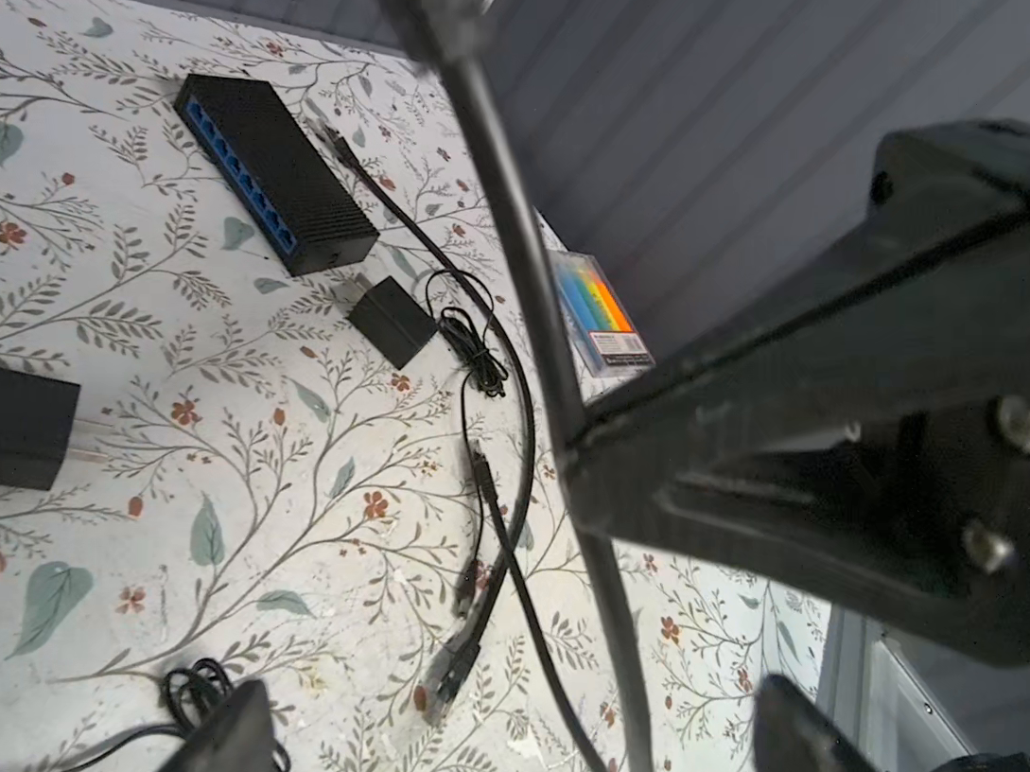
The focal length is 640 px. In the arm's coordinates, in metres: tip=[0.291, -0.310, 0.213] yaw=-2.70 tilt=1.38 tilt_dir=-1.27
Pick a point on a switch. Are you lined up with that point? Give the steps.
Switch: at (283, 176)
Spot straight below the gripper: below the picture
Offset right in the picture ≈ -0.065 m
Offset up in the picture ≈ 0.352 m
Picture right, in the arm's axes = (cos(yaw), sin(yaw)) = (cos(-2.70), sin(-2.70)) = (-0.904, -0.427)
Picture up, in the arm's axes = (-sin(yaw), cos(yaw)) = (0.427, -0.904)
Move = offset right · picture right + offset up · picture up = -0.065 · (-0.904, -0.427) + 0.352 · (0.427, -0.904) = (0.209, -0.290) m
Target = tip + move = (0.291, -0.310) + (0.209, -0.290) = (0.500, -0.600) m
Distance to move = √(0.209² + (-0.290)²) = 0.357 m
Lined up (within 0.02 m)? 0.357 ≥ 0.02, so no
